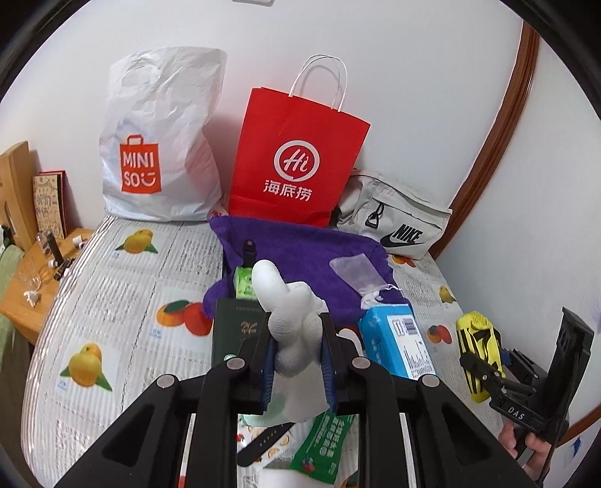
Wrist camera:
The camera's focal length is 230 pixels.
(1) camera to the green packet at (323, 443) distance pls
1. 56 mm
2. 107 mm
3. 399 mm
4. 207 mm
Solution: 4. 207 mm
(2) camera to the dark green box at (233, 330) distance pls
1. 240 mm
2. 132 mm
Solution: 1. 240 mm
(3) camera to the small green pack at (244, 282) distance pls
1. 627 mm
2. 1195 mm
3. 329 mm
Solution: 3. 329 mm
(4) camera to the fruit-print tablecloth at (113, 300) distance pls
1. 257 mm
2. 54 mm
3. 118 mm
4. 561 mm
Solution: 1. 257 mm
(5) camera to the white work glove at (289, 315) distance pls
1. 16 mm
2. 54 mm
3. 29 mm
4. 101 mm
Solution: 4. 101 mm
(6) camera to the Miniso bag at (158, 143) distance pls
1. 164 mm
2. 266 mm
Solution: 2. 266 mm
